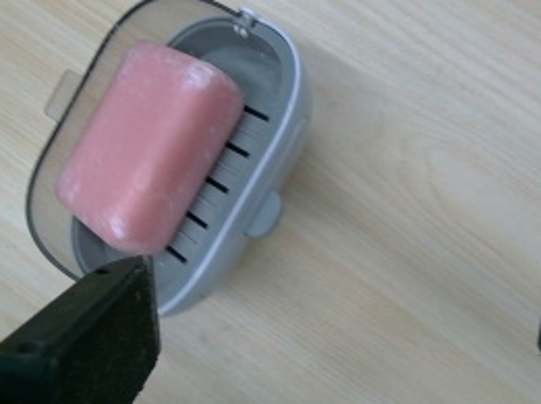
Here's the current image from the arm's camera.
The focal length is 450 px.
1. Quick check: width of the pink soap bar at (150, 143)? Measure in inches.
about 2.0 in
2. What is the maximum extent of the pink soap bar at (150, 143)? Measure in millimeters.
about 77 mm
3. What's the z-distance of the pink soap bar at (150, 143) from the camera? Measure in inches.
about 6.8 in
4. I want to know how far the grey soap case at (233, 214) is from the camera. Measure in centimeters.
about 18.3 cm
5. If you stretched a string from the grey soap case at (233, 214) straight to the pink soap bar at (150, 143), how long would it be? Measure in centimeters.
about 4.1 cm
